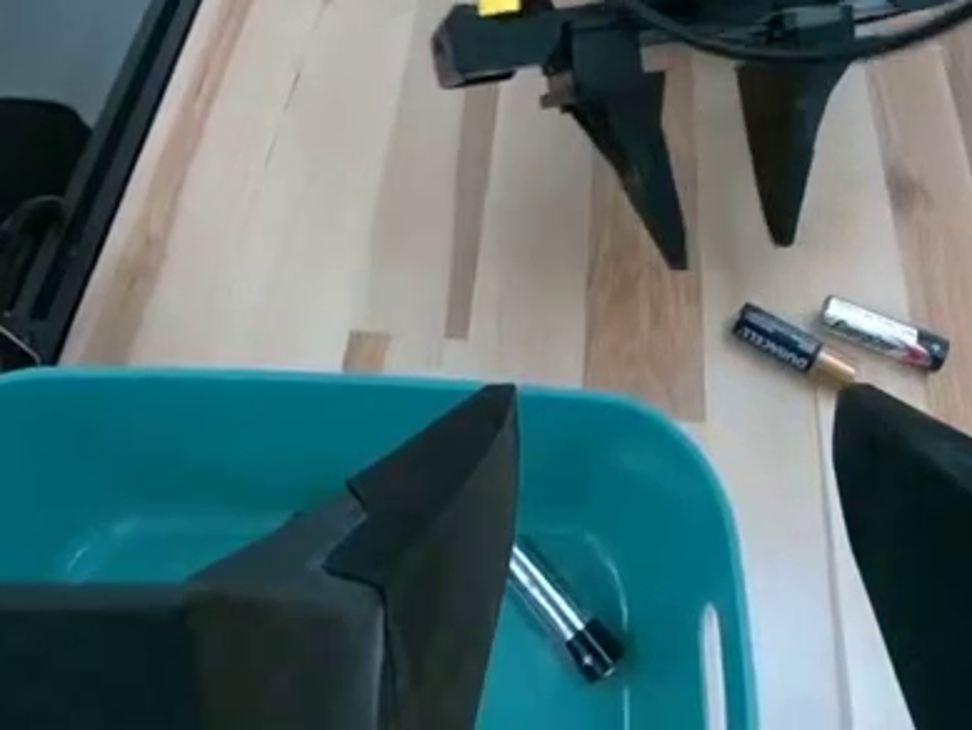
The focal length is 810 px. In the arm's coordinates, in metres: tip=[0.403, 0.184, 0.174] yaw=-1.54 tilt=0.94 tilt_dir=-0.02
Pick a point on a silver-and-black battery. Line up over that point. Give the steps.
Silver-and-black battery: pixel (575, 631)
Where the gripper would land: (594, 636)
Offset right in the picture ≈ -0.006 m
Offset up in the picture ≈ 0.001 m
Picture right, in the arm's axes = (cos(yaw), sin(yaw)) = (cos(-1.54), sin(-1.54)) = (0.031, -1.000)
Picture up, in the arm's axes = (-sin(yaw), cos(yaw)) = (1.000, 0.031)
Move = offset right · picture right + offset up · picture up = -0.006 · (0.031, -1.000) + 0.001 · (1.000, 0.031) = (0.001, 0.006) m
Target = tip + move = (0.403, 0.184) + (0.001, 0.006) = (0.404, 0.190) m
Distance to move = √(0.001² + 0.006²) = 0.006 m
Lined up before moving (within 0.02 m)? 0.006 < 0.02, so yes
